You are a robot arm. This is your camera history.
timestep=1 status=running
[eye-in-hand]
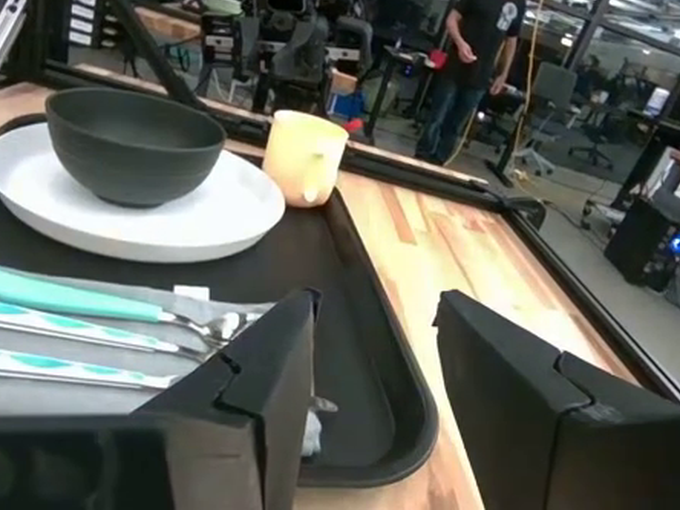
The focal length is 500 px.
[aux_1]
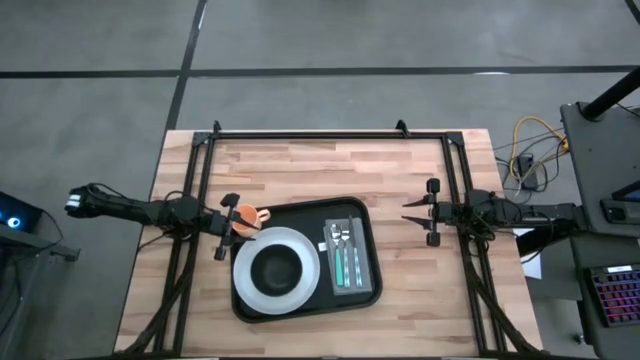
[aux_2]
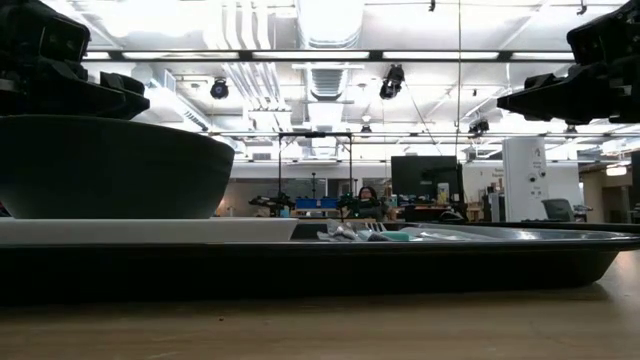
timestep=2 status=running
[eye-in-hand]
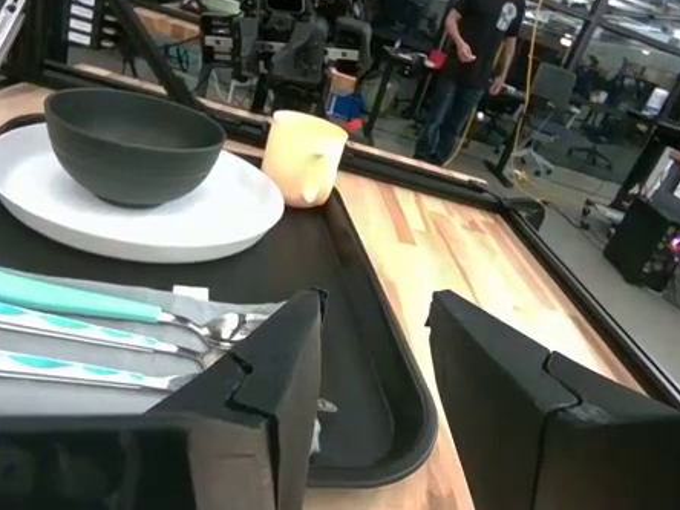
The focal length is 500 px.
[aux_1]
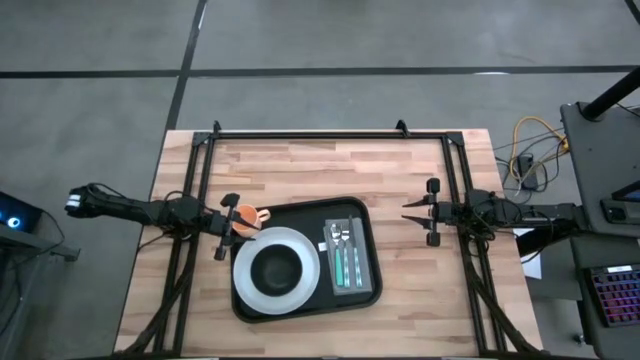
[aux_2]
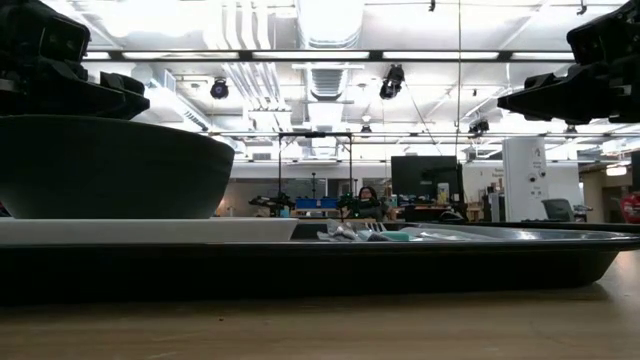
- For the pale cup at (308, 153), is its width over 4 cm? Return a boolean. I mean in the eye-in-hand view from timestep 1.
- true
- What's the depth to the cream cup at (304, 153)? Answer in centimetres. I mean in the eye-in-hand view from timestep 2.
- roughly 52.8 cm
